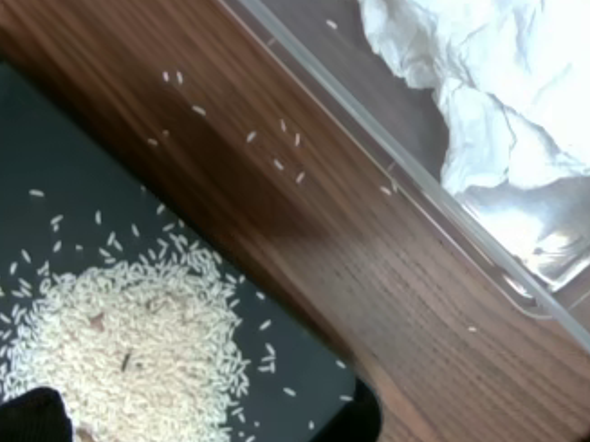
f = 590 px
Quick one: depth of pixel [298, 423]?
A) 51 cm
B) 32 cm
B) 32 cm

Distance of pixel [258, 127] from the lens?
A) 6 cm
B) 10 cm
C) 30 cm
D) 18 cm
C) 30 cm

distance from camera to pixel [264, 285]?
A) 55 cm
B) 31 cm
B) 31 cm

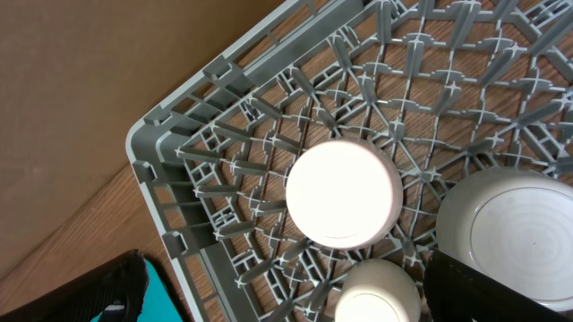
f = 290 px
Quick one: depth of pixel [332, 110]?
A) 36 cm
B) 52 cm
A) 36 cm

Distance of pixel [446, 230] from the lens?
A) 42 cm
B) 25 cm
B) 25 cm

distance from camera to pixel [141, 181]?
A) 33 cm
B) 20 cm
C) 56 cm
A) 33 cm

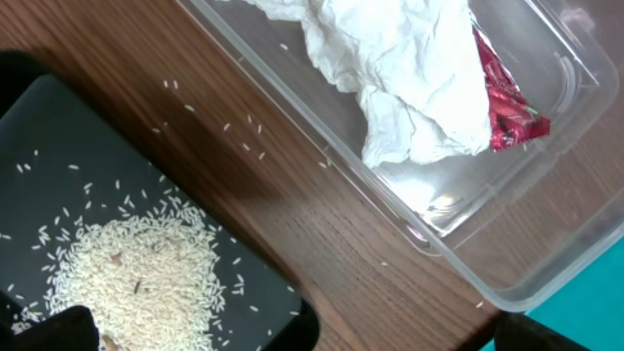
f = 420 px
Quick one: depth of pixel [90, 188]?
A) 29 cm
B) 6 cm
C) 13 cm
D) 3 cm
A) 29 cm

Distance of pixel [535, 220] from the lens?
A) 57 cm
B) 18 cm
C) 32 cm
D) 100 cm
C) 32 cm

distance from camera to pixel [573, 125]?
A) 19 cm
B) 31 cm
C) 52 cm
B) 31 cm

